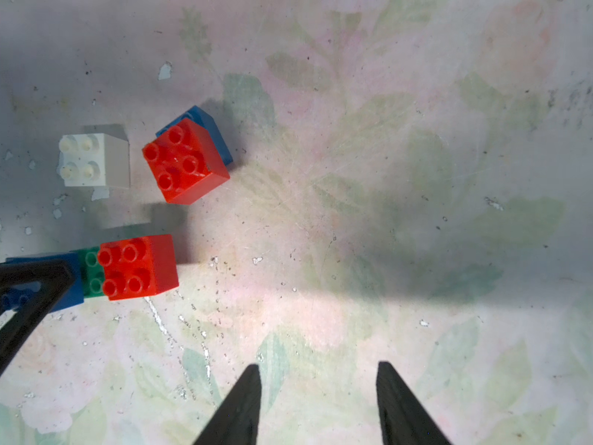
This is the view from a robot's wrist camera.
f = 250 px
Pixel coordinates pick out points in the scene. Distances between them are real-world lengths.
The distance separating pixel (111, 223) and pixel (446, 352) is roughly 25 cm.
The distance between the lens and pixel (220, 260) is 18 cm.
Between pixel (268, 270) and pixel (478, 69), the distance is 17 cm.
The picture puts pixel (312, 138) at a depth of 16 cm.
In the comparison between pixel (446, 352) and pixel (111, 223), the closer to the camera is pixel (446, 352).
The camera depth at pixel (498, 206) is 14 cm.
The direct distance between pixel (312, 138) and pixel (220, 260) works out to 10 cm.
